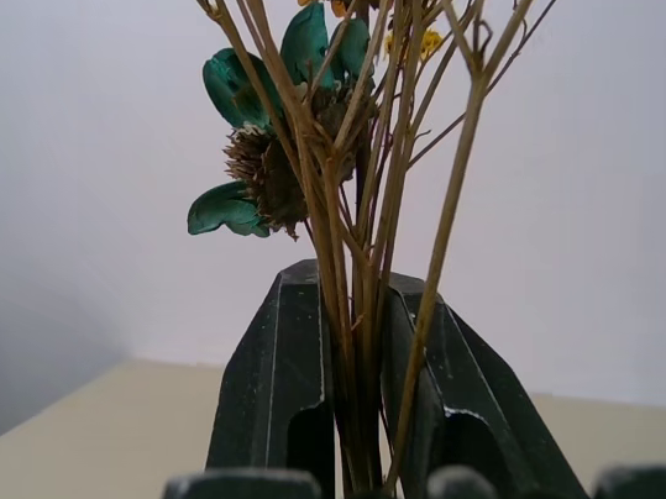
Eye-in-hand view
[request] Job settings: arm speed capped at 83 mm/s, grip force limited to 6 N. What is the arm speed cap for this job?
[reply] 83 mm/s
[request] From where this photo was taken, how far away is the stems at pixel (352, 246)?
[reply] Around 7.8 cm.
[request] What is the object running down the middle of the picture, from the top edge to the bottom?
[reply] It is a bunch of dried flowers with long brown stems.
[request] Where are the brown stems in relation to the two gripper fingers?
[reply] Between the two fingers
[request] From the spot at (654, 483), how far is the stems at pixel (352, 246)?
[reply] Around 4.6 cm.
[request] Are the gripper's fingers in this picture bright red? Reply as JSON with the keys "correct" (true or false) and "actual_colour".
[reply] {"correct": false, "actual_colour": "black"}
